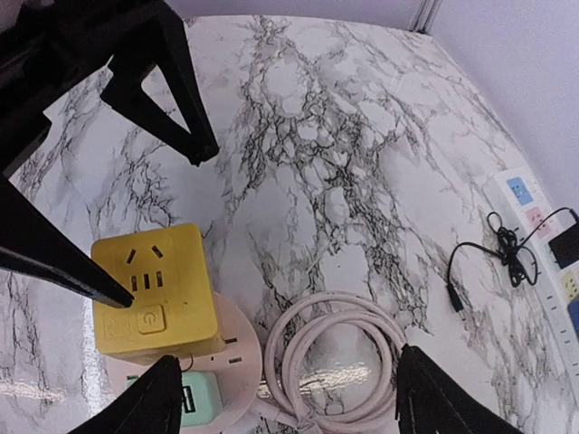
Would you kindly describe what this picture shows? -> Black gripper fingers reach over a marble-patterned surface that holds a yellowish box, a small teal and white device, a pale coiled cable and a thin black cable.
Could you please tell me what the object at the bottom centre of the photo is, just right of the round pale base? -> It is a pale, coiled cable.
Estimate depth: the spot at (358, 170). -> 30.0 cm
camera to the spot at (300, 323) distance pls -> 22.1 cm
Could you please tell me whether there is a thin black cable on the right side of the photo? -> Yes, there is a thin black cable on the right side.
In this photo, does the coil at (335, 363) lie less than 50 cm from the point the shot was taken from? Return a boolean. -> true
